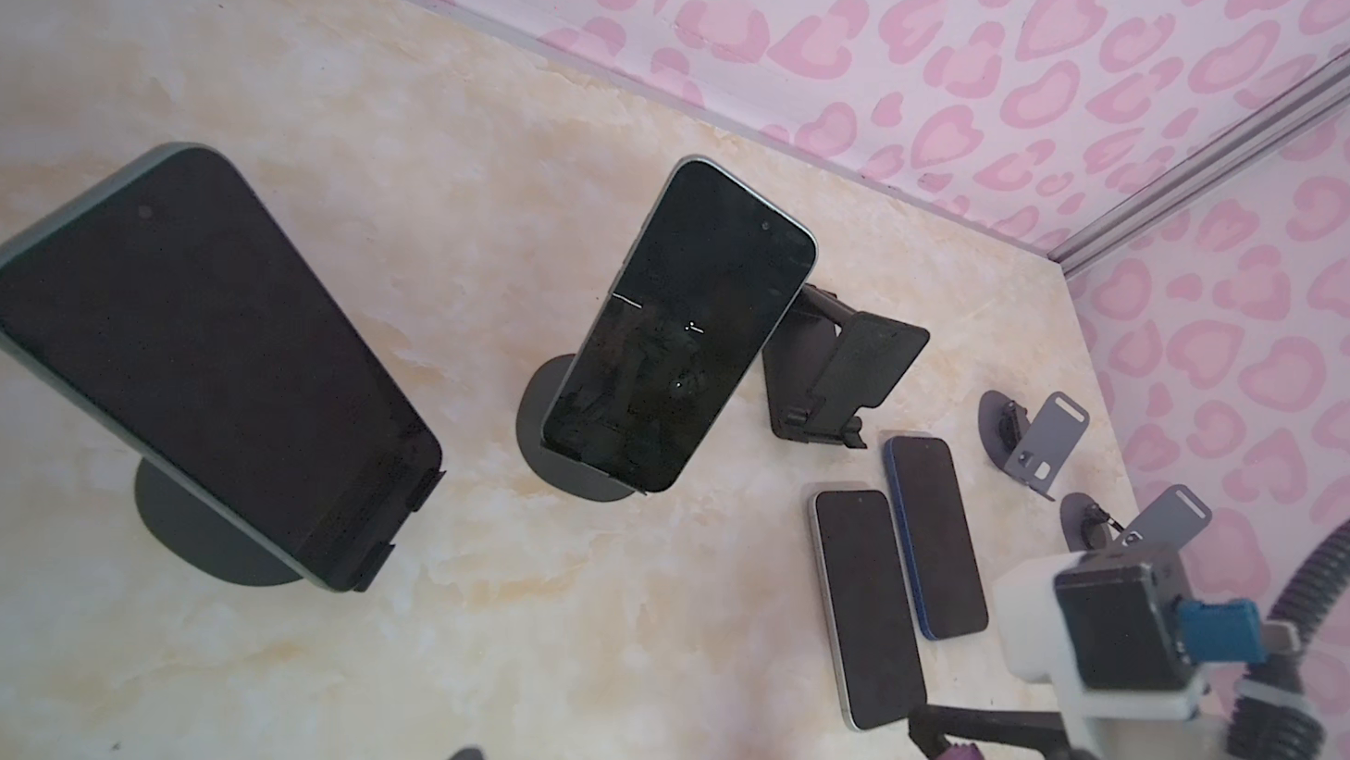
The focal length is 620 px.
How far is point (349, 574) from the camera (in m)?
0.25
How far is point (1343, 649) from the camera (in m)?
0.59
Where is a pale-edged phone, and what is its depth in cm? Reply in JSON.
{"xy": [879, 675], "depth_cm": 40.9}
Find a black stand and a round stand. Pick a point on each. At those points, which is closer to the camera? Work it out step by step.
Black stand: pixel (842, 355), depth ≈ 39.3 cm
Round stand: pixel (194, 532), depth ≈ 25.3 cm
Depths: 25.3 < 39.3
Closer: round stand
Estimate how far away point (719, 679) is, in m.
0.36
